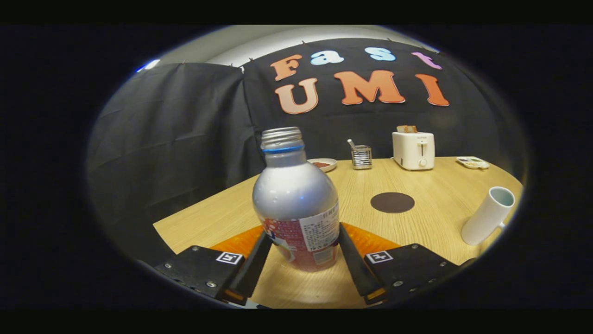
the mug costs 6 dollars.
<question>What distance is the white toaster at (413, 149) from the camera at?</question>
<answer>approx. 0.424 m</answer>
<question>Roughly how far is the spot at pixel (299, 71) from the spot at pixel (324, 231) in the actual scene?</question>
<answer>approx. 1.176 m</answer>
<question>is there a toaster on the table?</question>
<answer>yes, there's a white toaster on the table.</answer>
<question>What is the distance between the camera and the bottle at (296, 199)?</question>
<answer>approx. 0.098 m</answer>
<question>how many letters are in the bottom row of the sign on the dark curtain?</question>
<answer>there are three letters in the bottom row.</answer>
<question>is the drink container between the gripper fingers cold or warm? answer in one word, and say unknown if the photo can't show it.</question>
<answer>unknown</answer>
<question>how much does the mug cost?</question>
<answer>6 dollars</answer>
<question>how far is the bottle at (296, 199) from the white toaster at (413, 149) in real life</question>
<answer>approx. 0.535 m</answer>
